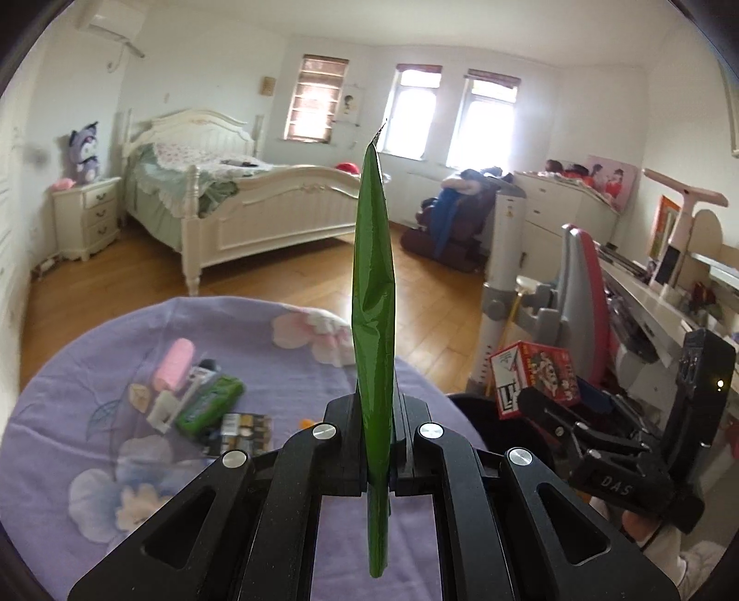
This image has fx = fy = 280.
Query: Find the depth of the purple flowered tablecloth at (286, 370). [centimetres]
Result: roughly 31.4cm
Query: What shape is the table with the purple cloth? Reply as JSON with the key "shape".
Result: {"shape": "round"}
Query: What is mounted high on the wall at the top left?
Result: It is a white air conditioner.
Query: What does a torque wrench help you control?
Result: It helps you control how tightly a bolt or nut is fastened.
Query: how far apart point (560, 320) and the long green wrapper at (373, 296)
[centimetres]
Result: roughly 58.5cm
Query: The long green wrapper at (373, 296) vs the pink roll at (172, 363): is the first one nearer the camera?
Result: yes
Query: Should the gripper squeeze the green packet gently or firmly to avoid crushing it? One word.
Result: Gently
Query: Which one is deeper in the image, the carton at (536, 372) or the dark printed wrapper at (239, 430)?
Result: the dark printed wrapper
